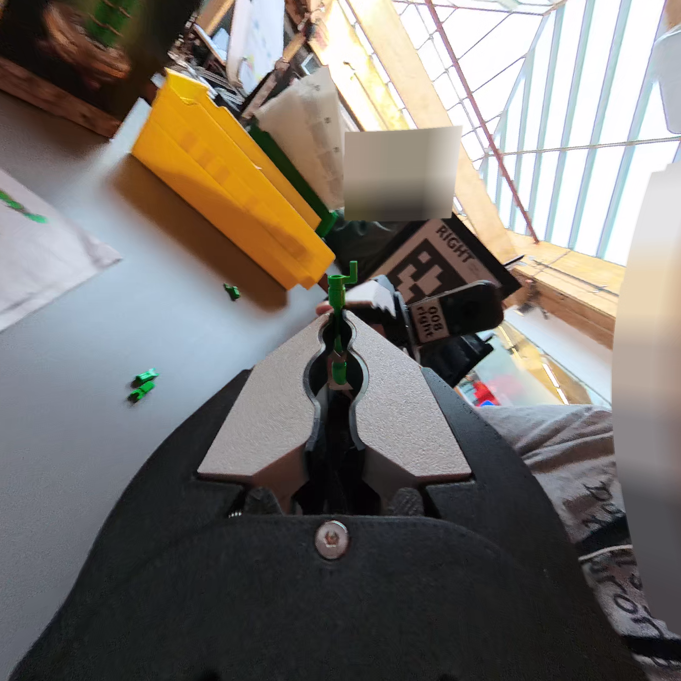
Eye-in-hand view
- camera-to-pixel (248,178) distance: 37.4 centimeters
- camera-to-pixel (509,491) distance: 6.1 centimeters
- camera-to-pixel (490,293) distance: 25.1 centimeters
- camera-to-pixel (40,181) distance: 21.3 centimeters
